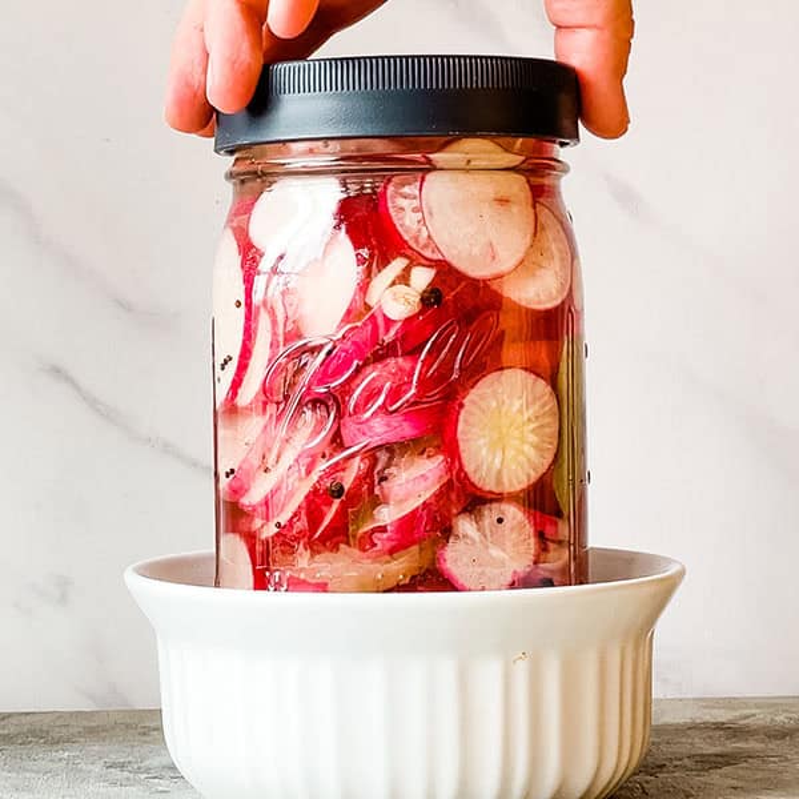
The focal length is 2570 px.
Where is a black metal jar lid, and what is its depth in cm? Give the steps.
Pixel: (408, 99)
Endpoints: (219, 115), (578, 93)
Size in pixels = sqrt((578 - 219)^2 + (115 - 93)^2) = 360 px
Actual size ≈ 8.9 cm
Distance from the camera = focal length * actual size / size in pixels = 2570 * 8.9 / 360 = 63.5 cm
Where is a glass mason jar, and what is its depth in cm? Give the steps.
Pixel: (401, 332)
Endpoints: (393, 587), (409, 56)
Size in pixels = sqrt((409 - 393)^2 + (587 - 56)^2) = 531 px
Actual size ≈ 13.4 cm
Distance from the camera = focal length * actual size / size in pixels = 2570 * 13.4 / 531 = 64.9 cm
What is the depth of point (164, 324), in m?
0.85
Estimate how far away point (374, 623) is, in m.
0.63
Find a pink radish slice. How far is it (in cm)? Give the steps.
Pixel: (229, 318)
Endpoints: (228, 400), (231, 231)
Size in pixels = sqrt((231 - 228)^2 + (400 - 231)^2) = 169 px
Actual size ≈ 4.4 cm
Distance from the camera = focal length * actual size / size in pixels = 2570 * 4.4 / 169 = 66.9 cm
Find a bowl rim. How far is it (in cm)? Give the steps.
Pixel: (248, 595)
Endpoints: (128, 583), (683, 575)
Size in pixels = sqrt((683 - 128)^2 + (583 - 575)^2) = 555 px
Actual size ≈ 14.4 cm
Distance from the camera = focal length * actual size / size in pixels = 2570 * 14.4 / 555 = 66.7 cm
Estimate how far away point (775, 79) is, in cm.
86.4
